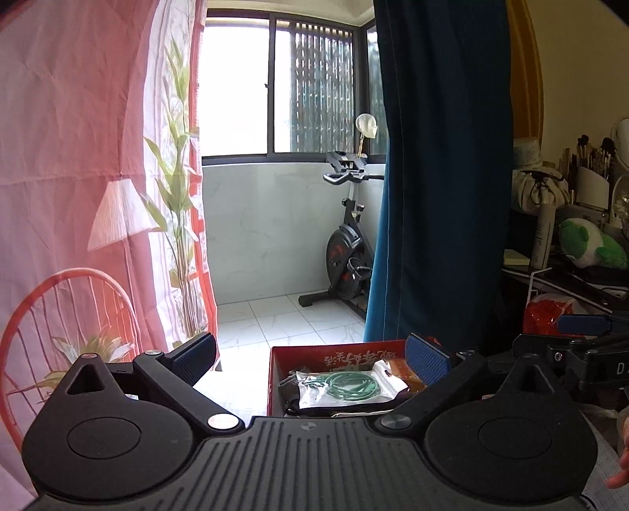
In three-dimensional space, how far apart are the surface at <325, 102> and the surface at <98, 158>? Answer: Around 2140 millimeters.
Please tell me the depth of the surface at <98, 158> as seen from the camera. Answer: Around 401 millimeters.
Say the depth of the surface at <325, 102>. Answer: Around 2138 millimeters.
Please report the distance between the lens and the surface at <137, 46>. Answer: Around 428 millimeters.
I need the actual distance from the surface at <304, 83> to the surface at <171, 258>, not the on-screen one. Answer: Around 1932 millimeters.
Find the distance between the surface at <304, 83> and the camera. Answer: Around 2013 millimeters.
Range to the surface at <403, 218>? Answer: Around 537 millimeters.
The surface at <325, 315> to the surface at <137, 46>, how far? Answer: Around 1807 millimeters.
